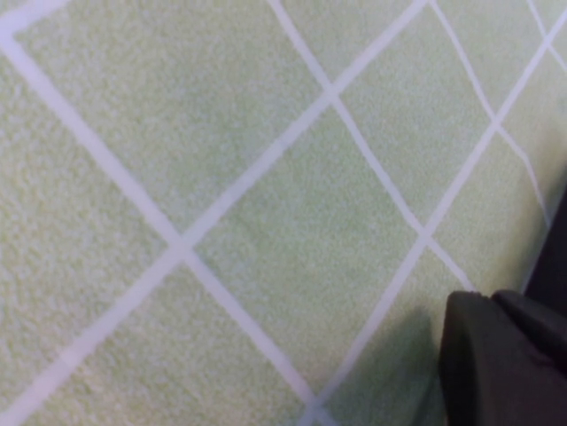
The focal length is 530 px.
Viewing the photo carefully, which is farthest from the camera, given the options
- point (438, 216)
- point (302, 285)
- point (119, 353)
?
point (438, 216)

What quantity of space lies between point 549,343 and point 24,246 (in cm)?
8.1

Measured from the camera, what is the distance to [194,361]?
3.25 inches

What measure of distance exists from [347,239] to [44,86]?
6.0 cm

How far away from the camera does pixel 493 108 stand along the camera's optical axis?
14.5 centimetres

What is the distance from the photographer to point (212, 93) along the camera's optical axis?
0.297 feet

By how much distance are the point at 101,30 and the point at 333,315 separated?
0.062 metres

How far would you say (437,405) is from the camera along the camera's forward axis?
0.115m

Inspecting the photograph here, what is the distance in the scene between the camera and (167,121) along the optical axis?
0.085 metres

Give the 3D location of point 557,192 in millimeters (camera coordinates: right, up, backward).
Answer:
(83, 8, -161)

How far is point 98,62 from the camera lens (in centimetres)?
7.9

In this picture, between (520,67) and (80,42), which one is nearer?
(80,42)

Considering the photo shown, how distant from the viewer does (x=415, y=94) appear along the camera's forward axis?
0.410ft

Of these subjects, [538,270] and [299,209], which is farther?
[538,270]

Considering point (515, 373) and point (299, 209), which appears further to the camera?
point (299, 209)

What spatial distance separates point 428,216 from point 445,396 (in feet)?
0.127

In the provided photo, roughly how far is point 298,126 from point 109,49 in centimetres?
3.7

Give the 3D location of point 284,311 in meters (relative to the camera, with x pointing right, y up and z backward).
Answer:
(0.001, -0.016, -0.094)

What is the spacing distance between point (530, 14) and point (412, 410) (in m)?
0.125

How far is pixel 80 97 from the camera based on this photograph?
77 mm

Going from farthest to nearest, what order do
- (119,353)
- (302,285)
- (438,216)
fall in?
(438,216)
(302,285)
(119,353)

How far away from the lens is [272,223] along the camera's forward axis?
0.312ft

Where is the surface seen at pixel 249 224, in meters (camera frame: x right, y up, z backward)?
(-0.005, -0.001, -0.092)
